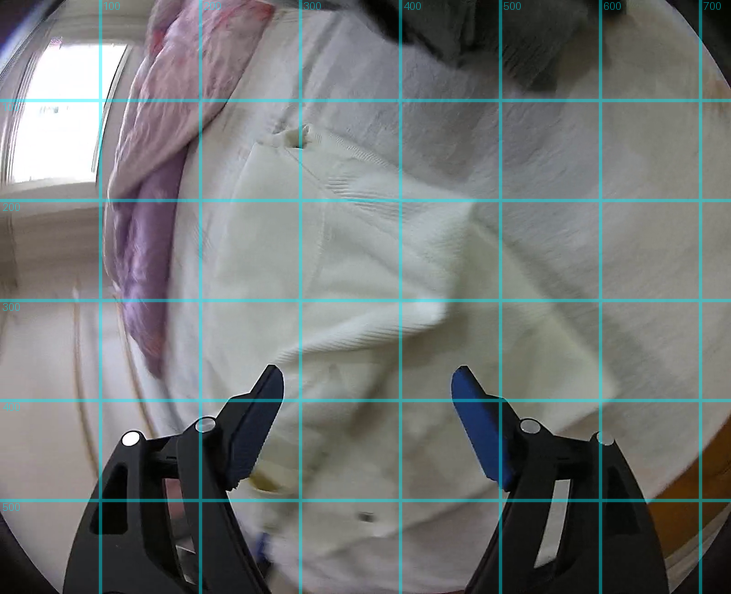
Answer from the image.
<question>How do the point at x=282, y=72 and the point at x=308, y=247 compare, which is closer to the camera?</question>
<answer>point at x=308, y=247</answer>
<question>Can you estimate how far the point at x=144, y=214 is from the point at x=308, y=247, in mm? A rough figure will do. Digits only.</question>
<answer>603</answer>
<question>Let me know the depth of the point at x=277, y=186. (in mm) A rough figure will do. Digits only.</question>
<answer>203</answer>
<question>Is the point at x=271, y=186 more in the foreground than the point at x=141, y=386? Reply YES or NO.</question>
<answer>YES.</answer>
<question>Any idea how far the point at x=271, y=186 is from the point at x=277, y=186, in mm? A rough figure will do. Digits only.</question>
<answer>9</answer>
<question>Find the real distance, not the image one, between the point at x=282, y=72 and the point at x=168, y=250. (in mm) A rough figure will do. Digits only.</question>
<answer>565</answer>
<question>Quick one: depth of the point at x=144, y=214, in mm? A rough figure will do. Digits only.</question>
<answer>484</answer>
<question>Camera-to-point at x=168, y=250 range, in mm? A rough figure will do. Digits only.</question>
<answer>578</answer>
